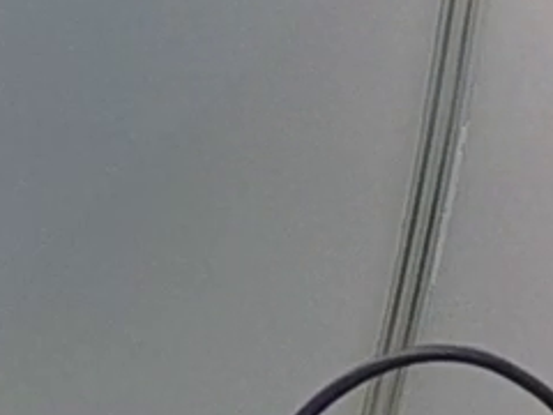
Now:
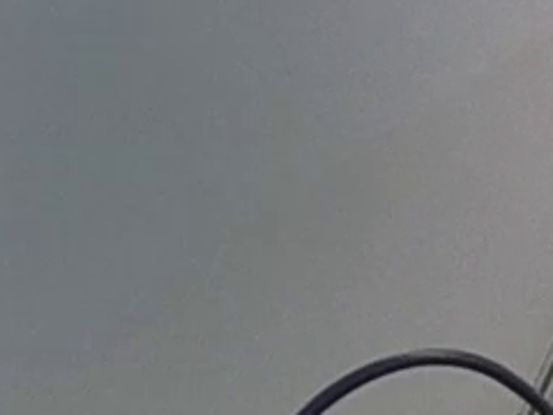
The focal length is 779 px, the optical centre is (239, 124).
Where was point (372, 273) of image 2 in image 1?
[196, 242]
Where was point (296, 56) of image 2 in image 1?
[79, 75]
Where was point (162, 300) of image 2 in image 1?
[16, 303]
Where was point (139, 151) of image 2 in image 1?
out of view
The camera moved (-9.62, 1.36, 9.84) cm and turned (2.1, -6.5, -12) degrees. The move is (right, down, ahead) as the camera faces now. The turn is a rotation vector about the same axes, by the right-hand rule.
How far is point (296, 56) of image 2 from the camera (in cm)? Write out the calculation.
Same point in image 1: (79, 75)
Lens distortion: small
Corrected for the turn = (79, 75) rotated by (-2.1, 6.5, 12) degrees = (179, 82)
Disparity in x = 179 - 296 = -117 px
Pixels from centre = 179 - 239 = -60 px
Depth = (focal length * move right - pixels from centre * move ahead) / disparity = (779 * (-9.62) - (-60) * 9.84) / (-117) = (-7493.98 - (-590.4)) / (-117) = -6903.58 / (-117) = 59.0 cm
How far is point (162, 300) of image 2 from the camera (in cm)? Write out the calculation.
Same point in image 1: (16, 303)
Lens distortion: too large to triangulate
Depth ≈ 57.6 cm
